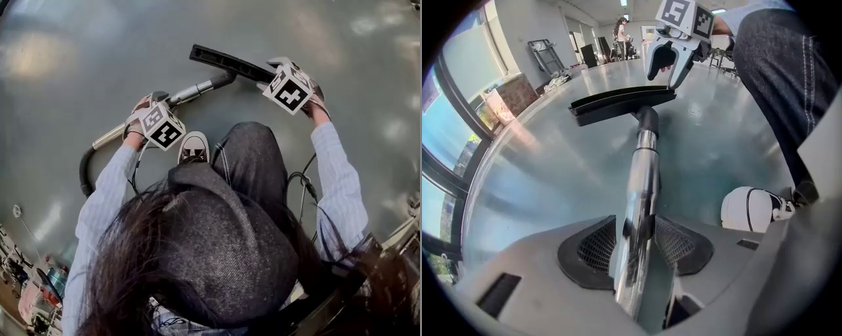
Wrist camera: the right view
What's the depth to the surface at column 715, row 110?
24.3 cm

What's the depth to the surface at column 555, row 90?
76.1 cm

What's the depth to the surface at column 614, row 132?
22.8 cm

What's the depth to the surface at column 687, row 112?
24.6 cm

